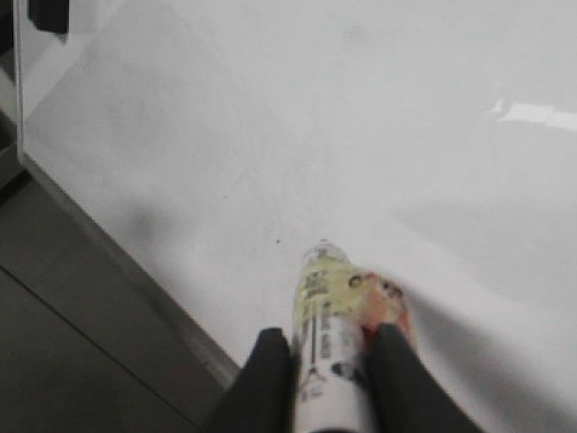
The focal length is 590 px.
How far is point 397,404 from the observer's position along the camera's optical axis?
0.084 meters

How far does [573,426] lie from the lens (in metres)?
0.178

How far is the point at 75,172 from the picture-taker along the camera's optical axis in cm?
63.3

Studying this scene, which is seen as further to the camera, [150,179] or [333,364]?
[150,179]

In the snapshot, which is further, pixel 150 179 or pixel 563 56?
pixel 150 179

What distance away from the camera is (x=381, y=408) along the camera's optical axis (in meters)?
0.090

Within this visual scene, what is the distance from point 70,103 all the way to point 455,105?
512mm

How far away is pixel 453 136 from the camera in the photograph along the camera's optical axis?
0.208m

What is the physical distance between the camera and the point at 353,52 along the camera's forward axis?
248mm

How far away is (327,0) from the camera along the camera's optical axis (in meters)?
0.260

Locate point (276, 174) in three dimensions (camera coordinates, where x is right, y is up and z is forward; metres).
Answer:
(-0.006, 0.022, 0.307)

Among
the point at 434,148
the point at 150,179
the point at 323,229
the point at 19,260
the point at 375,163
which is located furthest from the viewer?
the point at 19,260

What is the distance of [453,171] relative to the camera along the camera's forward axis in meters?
0.209

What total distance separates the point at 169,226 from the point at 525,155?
0.986 ft

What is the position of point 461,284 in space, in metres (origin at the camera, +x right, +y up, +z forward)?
(0.063, -0.025, 0.211)

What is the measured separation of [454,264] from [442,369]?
0.042 meters

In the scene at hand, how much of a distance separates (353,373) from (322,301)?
1.20 inches

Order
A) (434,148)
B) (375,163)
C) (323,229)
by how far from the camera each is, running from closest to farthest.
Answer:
(434,148) < (375,163) < (323,229)

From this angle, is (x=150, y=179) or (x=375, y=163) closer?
(x=375, y=163)

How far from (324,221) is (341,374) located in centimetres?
18.3

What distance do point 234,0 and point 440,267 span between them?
0.643 ft

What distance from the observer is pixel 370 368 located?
99 mm

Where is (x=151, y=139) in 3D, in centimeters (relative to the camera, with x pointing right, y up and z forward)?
(-10.1, 5.7, 44.9)
